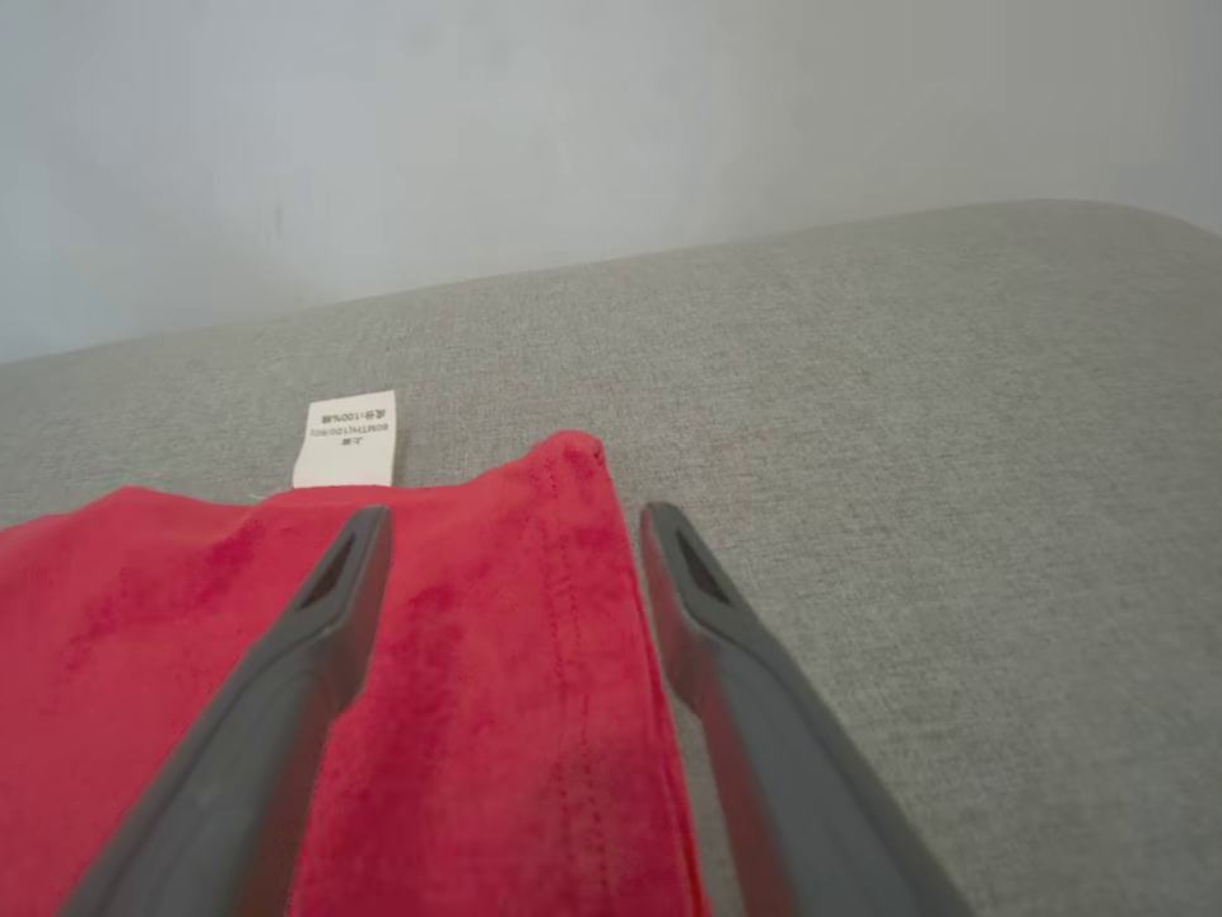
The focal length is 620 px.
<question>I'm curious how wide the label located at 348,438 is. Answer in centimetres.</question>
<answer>3 centimetres</answer>
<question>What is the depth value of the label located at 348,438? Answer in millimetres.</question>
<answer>It's 180 millimetres away.</answer>
